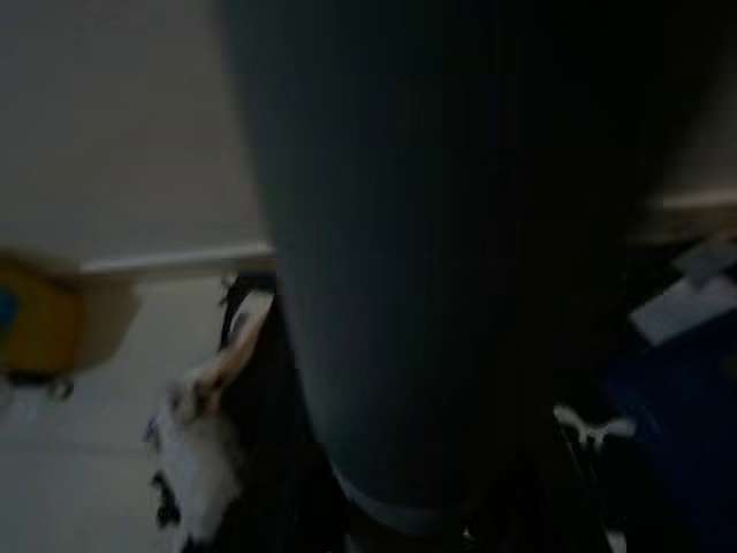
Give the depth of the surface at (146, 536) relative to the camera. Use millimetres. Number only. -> 743
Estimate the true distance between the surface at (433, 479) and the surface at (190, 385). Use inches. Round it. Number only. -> 29
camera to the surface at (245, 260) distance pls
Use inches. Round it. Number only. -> 32
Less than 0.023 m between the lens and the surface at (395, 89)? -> no
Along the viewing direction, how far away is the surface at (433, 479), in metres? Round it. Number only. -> 0.06
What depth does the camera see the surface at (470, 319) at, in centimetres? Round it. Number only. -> 5
